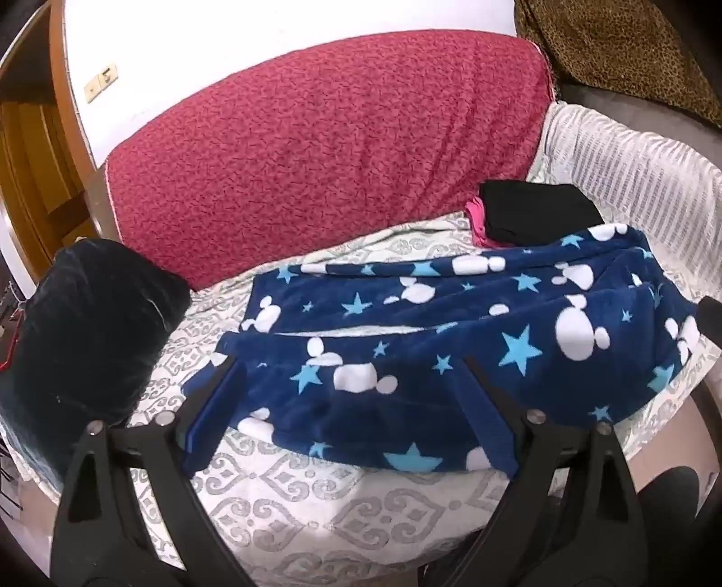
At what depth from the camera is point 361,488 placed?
225 mm

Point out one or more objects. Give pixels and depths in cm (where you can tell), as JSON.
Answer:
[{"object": "patterned bed sheet", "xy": [315, 510], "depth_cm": 21.2}, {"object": "red cushion", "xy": [315, 149], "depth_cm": 52.2}, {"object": "dark bag", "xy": [85, 325]}]

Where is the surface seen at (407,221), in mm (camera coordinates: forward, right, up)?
(608, 127, 152)

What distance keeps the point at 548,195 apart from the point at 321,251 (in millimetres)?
565

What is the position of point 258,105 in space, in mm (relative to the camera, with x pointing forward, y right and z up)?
(464, -192, 380)

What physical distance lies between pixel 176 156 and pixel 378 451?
0.67 m

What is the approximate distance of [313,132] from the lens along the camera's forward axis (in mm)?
505

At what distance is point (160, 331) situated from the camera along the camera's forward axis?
1.762 ft

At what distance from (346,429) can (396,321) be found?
190 millimetres

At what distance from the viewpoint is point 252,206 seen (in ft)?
1.85

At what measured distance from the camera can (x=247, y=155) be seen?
51.0 centimetres

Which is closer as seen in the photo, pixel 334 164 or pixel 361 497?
pixel 361 497

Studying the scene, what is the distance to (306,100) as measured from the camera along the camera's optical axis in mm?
472

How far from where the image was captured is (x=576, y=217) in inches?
18.41

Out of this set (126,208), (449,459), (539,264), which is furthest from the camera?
(126,208)

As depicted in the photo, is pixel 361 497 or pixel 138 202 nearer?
pixel 361 497

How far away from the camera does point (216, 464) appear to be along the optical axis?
11.09 inches

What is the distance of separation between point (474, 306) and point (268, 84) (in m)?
0.58
